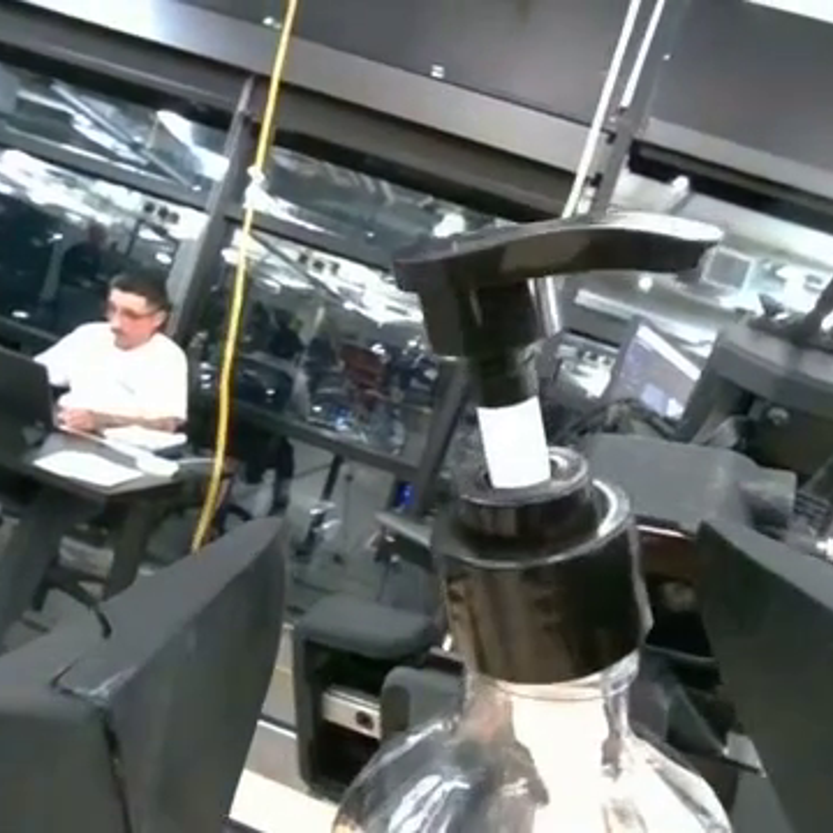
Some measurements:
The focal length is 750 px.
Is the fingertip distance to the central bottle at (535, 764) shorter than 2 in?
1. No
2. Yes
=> 2. Yes
